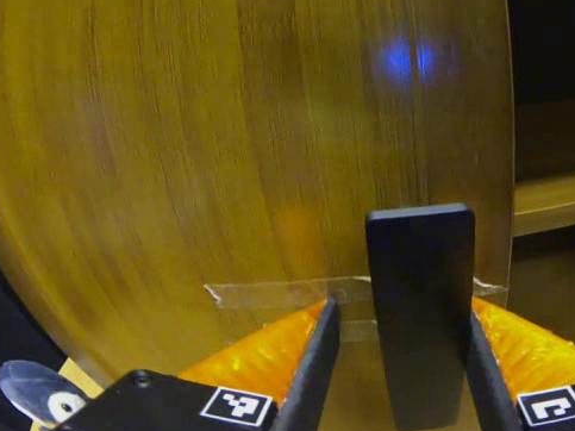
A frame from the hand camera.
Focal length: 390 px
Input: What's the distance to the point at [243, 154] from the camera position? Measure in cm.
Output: 13.8
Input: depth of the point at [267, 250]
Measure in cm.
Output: 16.1
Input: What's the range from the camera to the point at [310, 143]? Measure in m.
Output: 0.132
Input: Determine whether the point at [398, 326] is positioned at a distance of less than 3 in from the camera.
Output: No
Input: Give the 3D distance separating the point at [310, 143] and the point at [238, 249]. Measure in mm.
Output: 62
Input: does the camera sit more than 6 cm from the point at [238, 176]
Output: Yes
